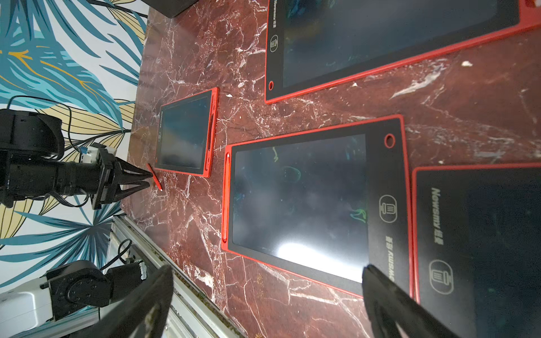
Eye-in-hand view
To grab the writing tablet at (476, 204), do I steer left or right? Right
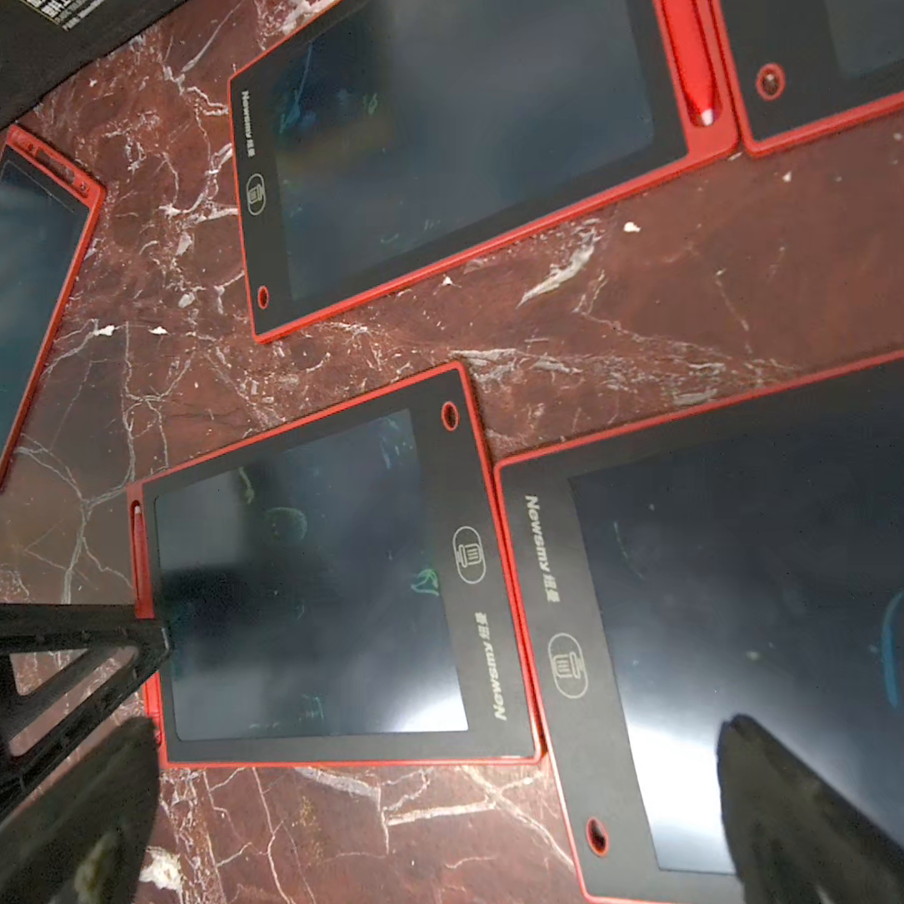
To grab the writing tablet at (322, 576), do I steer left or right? Left
